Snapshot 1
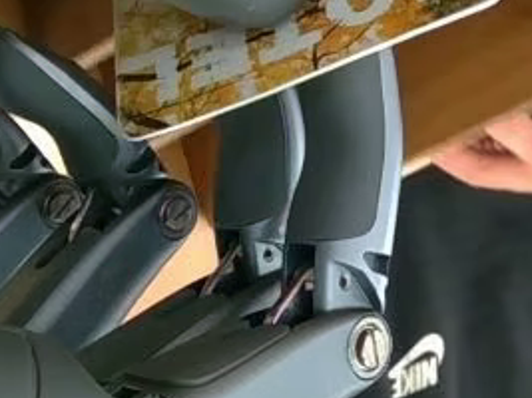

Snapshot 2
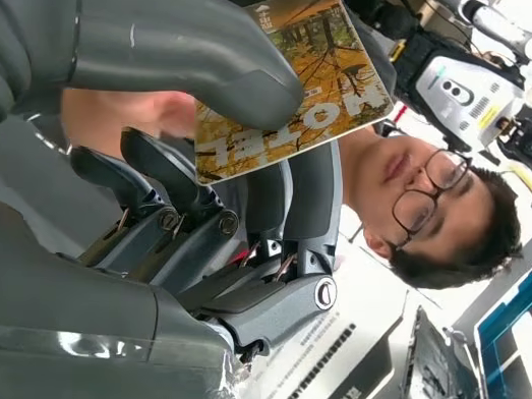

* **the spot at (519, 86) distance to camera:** 1422 mm
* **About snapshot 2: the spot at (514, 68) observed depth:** 1465 mm
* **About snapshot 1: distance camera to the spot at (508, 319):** 639 mm
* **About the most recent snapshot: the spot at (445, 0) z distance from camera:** 1511 mm
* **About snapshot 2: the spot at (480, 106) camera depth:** 1448 mm
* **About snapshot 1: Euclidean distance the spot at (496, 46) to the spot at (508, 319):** 485 mm
